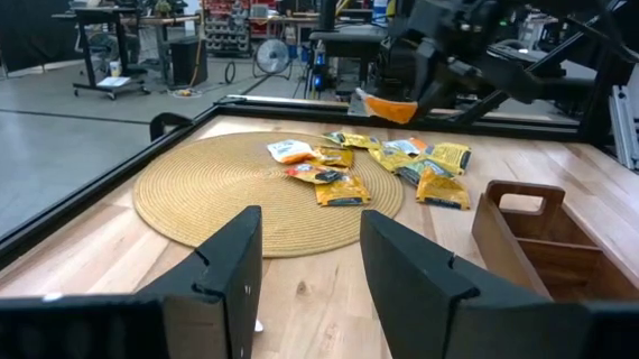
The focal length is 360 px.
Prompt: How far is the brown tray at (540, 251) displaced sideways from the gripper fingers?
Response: About 21.3 cm right.

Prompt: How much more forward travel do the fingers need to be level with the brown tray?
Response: The brown tray: 17.2 cm.

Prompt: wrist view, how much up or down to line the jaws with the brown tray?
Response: 12.6 cm down relative to the gripper axis.

